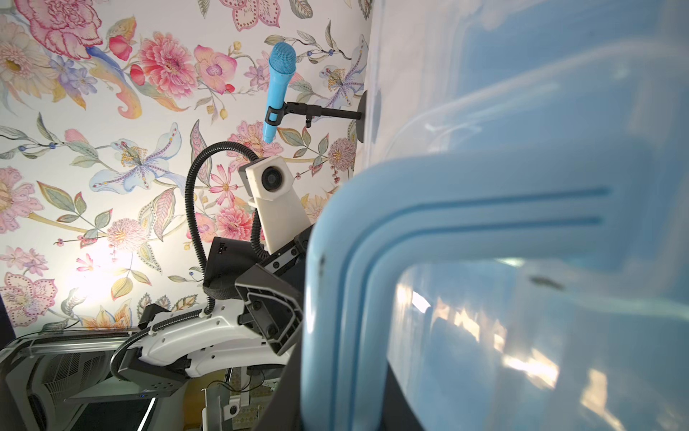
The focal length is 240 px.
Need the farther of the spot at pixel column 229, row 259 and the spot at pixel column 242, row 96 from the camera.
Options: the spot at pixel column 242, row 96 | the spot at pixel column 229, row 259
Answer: the spot at pixel column 242, row 96
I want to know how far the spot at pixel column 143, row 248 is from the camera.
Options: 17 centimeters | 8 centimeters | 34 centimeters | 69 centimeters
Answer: 69 centimeters
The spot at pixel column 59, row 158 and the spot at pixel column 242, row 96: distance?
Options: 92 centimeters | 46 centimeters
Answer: 46 centimeters
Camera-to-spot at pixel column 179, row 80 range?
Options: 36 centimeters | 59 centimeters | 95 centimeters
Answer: 59 centimeters
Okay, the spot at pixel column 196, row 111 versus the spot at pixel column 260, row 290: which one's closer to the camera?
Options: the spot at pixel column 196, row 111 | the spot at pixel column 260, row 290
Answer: the spot at pixel column 260, row 290
